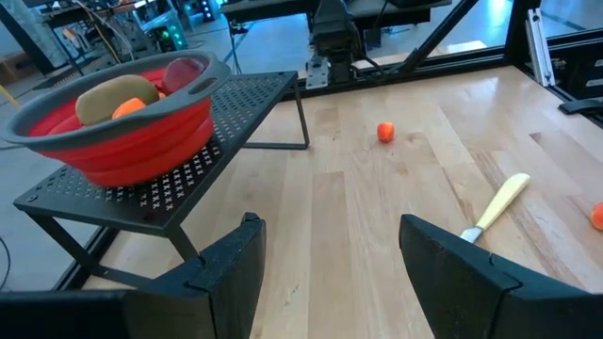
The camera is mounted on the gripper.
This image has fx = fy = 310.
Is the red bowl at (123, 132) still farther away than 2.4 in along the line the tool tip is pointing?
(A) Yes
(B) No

A

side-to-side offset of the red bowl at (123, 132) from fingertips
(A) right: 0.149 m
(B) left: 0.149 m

B

